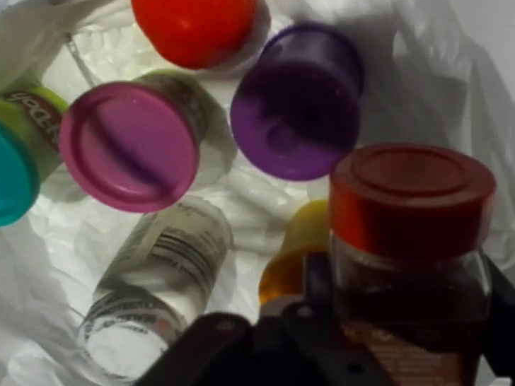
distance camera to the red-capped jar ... 0.124 meters
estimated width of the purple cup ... 0.043 meters
